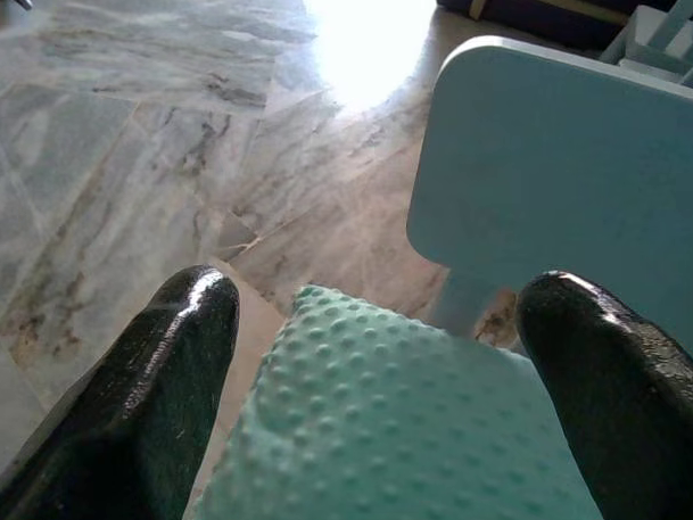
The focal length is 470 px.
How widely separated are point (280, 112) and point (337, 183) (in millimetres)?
295

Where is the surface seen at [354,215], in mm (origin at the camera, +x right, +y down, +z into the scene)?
(20, -102, 1071)

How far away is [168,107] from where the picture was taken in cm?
120.4

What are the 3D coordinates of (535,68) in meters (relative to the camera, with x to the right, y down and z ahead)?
(0.126, -0.128, 0.309)

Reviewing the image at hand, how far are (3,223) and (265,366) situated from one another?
837 millimetres

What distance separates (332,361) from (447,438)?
0.335ft

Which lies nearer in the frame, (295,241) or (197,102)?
(295,241)

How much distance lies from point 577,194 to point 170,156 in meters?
0.975

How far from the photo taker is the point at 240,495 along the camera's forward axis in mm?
316

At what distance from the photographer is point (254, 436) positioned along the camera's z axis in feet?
1.111

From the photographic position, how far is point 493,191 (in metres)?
0.365

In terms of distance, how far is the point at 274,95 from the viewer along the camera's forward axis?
129.6cm

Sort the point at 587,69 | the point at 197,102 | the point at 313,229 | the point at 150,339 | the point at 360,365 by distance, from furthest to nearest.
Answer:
the point at 197,102 > the point at 313,229 > the point at 360,365 > the point at 587,69 > the point at 150,339

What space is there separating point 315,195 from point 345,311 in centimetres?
71.5

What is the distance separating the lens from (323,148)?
1.191 m

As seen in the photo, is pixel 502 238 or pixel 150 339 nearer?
pixel 150 339

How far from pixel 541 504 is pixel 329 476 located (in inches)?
5.45

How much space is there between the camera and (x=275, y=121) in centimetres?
122.9

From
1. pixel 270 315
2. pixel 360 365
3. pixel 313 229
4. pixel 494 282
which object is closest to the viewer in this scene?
pixel 360 365

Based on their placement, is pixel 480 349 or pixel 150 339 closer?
pixel 150 339

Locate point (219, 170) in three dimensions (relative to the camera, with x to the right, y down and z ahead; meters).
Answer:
(-0.296, -0.210, 1.095)

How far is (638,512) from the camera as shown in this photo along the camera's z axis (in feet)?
0.222

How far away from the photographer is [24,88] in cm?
117.1
